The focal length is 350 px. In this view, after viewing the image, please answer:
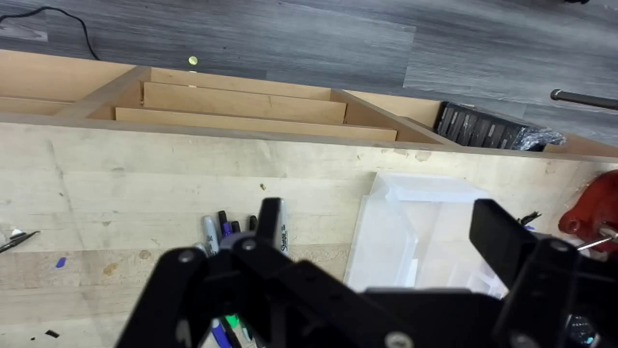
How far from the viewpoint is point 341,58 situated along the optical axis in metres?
1.355

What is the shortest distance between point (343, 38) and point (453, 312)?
1356 mm

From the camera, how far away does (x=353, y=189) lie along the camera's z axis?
45.0 centimetres

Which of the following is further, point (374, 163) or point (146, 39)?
point (146, 39)

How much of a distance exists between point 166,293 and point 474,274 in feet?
1.434

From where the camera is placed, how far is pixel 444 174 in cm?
48.0

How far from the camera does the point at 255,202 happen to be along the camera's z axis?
1.373ft

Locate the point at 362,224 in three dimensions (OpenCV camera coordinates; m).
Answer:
(0.069, 0.065, 0.470)

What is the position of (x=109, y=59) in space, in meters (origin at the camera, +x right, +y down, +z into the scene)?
(-0.648, -0.372, 1.140)

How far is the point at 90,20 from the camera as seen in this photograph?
108.2cm

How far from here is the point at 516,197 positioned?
534 millimetres

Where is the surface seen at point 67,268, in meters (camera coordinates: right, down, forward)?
(-0.266, 0.102, 0.387)

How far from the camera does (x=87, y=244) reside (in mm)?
383

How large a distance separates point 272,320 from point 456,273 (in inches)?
21.09

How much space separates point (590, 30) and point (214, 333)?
203.0 centimetres

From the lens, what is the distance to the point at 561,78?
1693mm

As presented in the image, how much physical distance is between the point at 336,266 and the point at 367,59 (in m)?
1.083

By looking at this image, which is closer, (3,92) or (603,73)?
(3,92)

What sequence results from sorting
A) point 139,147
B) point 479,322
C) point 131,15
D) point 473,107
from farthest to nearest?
point 473,107
point 131,15
point 139,147
point 479,322

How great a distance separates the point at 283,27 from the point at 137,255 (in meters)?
1.052

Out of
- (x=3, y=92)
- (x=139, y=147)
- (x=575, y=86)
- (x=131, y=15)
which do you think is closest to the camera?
(x=139, y=147)

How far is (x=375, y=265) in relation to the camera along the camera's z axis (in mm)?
426

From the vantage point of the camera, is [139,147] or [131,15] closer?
[139,147]
